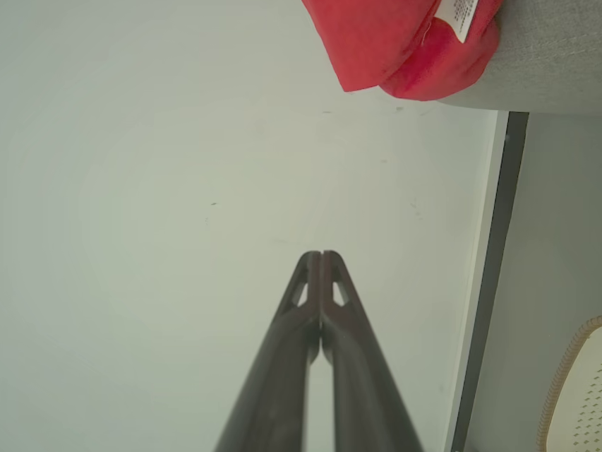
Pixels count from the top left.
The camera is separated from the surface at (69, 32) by 54.0 cm.
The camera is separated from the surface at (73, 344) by 71.7 cm.
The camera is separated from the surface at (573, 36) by 16.5 cm.
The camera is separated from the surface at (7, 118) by 57.3 cm.
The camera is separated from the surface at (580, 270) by 51.1 cm.
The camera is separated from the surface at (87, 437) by 80.9 cm.
